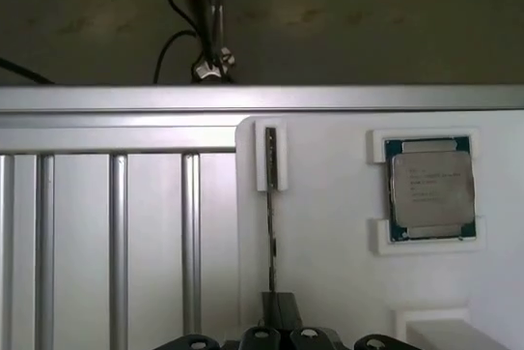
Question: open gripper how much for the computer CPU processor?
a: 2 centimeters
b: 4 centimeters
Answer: b: 4 centimeters

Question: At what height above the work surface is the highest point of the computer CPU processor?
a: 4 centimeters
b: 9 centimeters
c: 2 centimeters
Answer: c: 2 centimeters

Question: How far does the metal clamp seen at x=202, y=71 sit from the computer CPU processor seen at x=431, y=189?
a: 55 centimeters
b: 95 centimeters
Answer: a: 55 centimeters

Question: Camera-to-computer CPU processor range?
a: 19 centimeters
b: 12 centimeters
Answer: a: 19 centimeters

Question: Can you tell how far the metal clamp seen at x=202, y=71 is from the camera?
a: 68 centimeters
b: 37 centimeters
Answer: a: 68 centimeters

